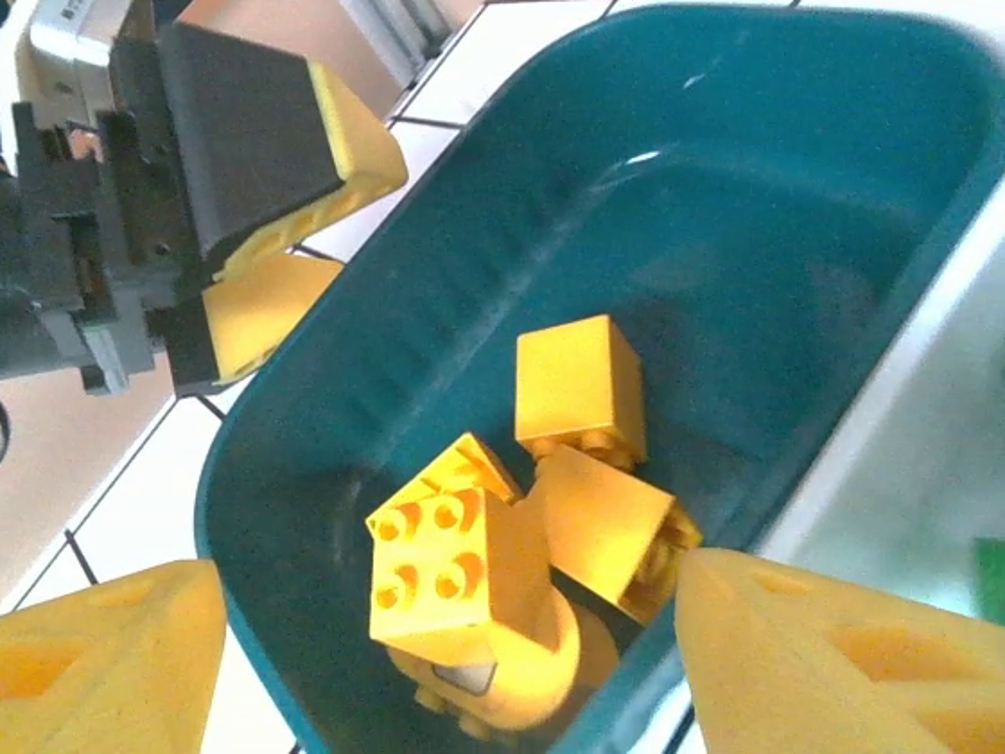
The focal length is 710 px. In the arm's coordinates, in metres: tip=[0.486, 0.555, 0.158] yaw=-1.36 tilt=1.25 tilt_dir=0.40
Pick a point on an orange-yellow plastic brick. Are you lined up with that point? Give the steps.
Orange-yellow plastic brick: at (576, 372)
Where the gripper would land if lowered straight down: (613, 708)
Gap right in the image ~ -0.002 m
Gap up in the image ~ 0.101 m
Image right, in the arm's axes = (cos(yaw), sin(yaw)) = (cos(-1.36), sin(-1.36)) = (0.209, -0.978)
Image up, in the arm's axes = (-sin(yaw), cos(yaw)) = (0.978, 0.209)
Move = gap right * image right + gap up * image up = -0.002 * (0.209, -0.978) + 0.101 * (0.978, 0.209) = (0.098, 0.023) m
New position = tip + move = (0.486, 0.555) + (0.098, 0.023) = (0.584, 0.578) m
Distance to move = sqrt(0.098**2 + 0.023**2) = 0.101 m
Lined up (within 0.02 m)? 0.101 >= 0.02, so no
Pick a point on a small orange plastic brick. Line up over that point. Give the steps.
Small orange plastic brick: at (620, 534)
Where the gripper would land if lowered straight down: (613, 708)
Gap right in the image ~ 0.000 m
Gap up in the image ~ 0.048 m
Image right, in the arm's axes = (cos(yaw), sin(yaw)) = (cos(-1.36), sin(-1.36)) = (0.209, -0.978)
Image up, in the arm's axes = (-sin(yaw), cos(yaw)) = (0.978, 0.209)
Move = gap right * image right + gap up * image up = 0.000 * (0.209, -0.978) + 0.048 * (0.978, 0.209) = (0.047, 0.010) m
New position = tip + move = (0.486, 0.555) + (0.047, 0.010) = (0.533, 0.565) m
Distance to move = sqrt(0.047**2 + 0.010**2) = 0.048 m
Lined up to begin with (within 0.02 m)? 0.048 >= 0.02, so no
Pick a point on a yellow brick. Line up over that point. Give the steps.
Yellow brick: at (460, 573)
Where the gripper would land if lowered straight down: (613, 708)
Gap right in the image ~ -0.030 m
Gap up in the image ~ 0.032 m
Image right, in the arm's axes = (cos(yaw), sin(yaw)) = (cos(-1.36), sin(-1.36)) = (0.209, -0.978)
Image up, in the arm's axes = (-sin(yaw), cos(yaw)) = (0.978, 0.209)
Move = gap right * image right + gap up * image up = -0.030 * (0.209, -0.978) + 0.032 * (0.978, 0.209) = (0.025, 0.036) m
New position = tip + move = (0.486, 0.555) + (0.025, 0.036) = (0.511, 0.591) m
Distance to move = sqrt(0.025**2 + 0.036**2) = 0.044 m
Lined up to begin with (within 0.02 m)? 0.044 >= 0.02, so no
